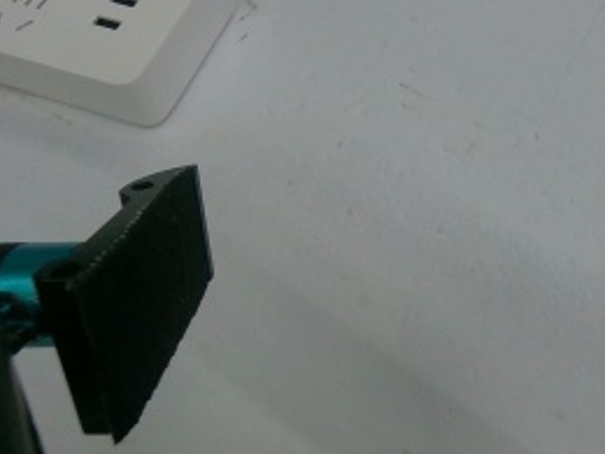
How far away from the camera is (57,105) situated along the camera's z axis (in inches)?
9.91

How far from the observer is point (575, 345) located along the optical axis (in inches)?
6.78

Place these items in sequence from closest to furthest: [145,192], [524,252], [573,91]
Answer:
[145,192] < [524,252] < [573,91]

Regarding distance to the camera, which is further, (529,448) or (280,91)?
(280,91)

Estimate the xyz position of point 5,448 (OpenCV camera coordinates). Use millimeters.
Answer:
(-27, 20, 51)

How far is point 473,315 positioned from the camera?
7.19 inches

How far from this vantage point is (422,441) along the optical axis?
0.551 feet

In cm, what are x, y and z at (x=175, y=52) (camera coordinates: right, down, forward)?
(-5.5, -7.7, 23.0)

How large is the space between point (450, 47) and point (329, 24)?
62 mm

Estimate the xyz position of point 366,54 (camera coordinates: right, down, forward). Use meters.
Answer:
(0.031, -0.084, 0.242)

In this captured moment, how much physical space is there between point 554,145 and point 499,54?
5.6cm

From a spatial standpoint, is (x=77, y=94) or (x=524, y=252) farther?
(x=77, y=94)

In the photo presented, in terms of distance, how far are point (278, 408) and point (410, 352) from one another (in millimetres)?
50

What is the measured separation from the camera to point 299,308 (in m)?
0.194

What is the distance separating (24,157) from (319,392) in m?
0.168

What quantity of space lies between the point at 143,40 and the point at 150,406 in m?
0.146

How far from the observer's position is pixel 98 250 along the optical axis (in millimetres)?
78

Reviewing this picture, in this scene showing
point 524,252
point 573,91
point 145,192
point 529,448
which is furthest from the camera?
point 573,91

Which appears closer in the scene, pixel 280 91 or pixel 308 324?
pixel 308 324

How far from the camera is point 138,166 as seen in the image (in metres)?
0.231

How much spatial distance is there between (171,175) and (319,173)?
0.406 ft

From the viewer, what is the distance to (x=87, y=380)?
75 millimetres

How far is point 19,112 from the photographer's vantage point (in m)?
0.253
